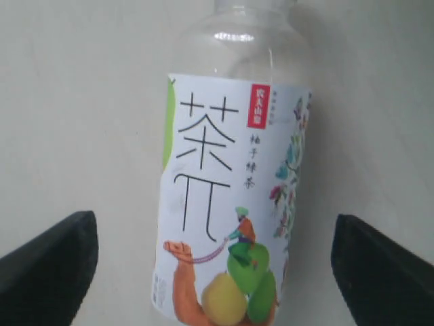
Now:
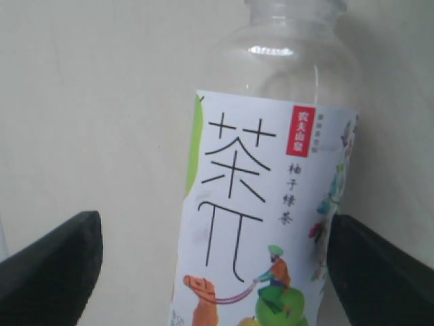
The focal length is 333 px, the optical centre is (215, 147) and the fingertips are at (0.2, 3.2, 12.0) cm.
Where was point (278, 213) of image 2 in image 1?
[243, 179]
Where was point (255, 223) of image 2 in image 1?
[224, 189]
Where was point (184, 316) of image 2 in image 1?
[165, 278]
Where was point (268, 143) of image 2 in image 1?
[232, 118]
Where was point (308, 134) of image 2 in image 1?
[265, 108]
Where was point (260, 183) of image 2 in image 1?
[226, 153]
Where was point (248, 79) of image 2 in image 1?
[213, 62]
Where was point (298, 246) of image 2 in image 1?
[260, 207]
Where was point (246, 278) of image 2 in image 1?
[218, 237]
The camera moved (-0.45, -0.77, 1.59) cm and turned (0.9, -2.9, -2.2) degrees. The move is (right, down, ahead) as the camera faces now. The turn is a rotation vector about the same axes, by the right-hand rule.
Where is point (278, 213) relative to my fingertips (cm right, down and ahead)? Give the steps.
In image 1: (243, 179)
Lens distortion: small
Without the rotation = (243, 179) rotated by (-0.9, 2.9, 2.2) degrees = (259, 186)
Shift in y = 186 - 213 = -27 px
Pixels from centre = 186 - 147 = 39 px
Depth = (focal length * move down - pixels from centre * move ahead) / shift = (333 * (-0.77) - 39 * 1.59) / (-27) = (-256.41 - 62.01) / (-27) = -318.42 / (-27) = 11.8 cm
Right of the camera = (x - centre x) * depth / focal length = (278 - 215) * 11.8 / 333 = 2.2 cm
Down from the camera = (y - centre y) * depth / focal length = (213 - 147) * 11.8 / 333 = 2.3 cm
From the fingertips = (right, down, depth) - fingertips = (2.2, 2.3, 11.8) - (0.2, 3.2, 12.0) = (2.0, -0.9, -0.2) cm
Is that point where the fingertips would close? maybe
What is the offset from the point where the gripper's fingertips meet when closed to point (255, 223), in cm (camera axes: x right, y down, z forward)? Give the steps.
In image 1: (224, 189)
Lens distortion: small
Without the rotation = (224, 189) rotated by (-0.9, 2.9, 2.2) degrees = (239, 195)
Shift in y = 195 - 223 = -28 px
Pixels from centre = 195 - 147 = 48 px
Depth = (focal length * move down - pixels from centre * move ahead) / shift = (333 * (-0.77) - 48 * 1.59) / (-28) = (-256.41 - 76.32) / (-28) = -332.73 / (-28) = 11.9 cm
Right of the camera = (x - centre x) * depth / focal length = (255 - 215) * 11.9 / 333 = 1.4 cm
Down from the camera = (y - centre y) * depth / focal length = (223 - 147) * 11.9 / 333 = 2.7 cm
From the fingertips = (right, down, depth) - fingertips = (1.4, 2.7, 11.9) - (0.2, 3.2, 12.0) = (1.2, -0.5, -0.1) cm
Is that point where the fingertips would close? yes
